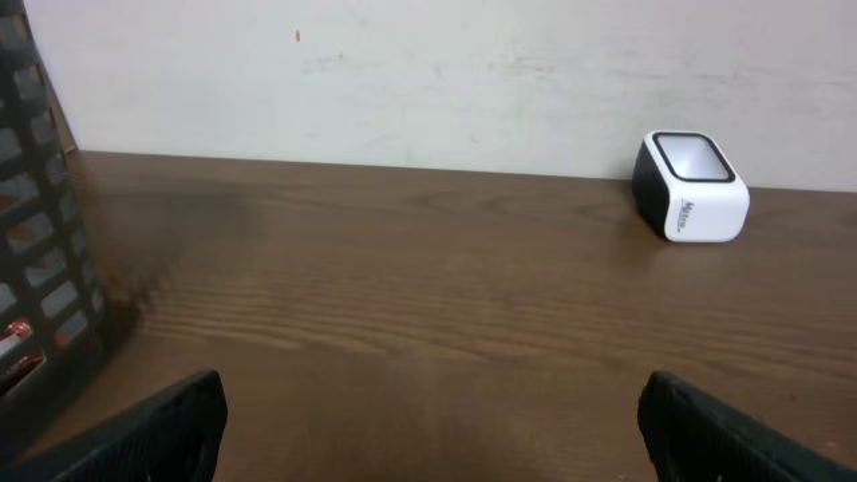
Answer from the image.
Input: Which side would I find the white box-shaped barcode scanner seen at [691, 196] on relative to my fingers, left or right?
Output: Right.
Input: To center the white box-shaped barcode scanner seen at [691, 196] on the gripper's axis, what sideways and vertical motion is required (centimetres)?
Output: Right 26.4 cm, down 7.9 cm.
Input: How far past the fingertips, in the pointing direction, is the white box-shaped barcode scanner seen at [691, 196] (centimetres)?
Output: 34.5 cm.
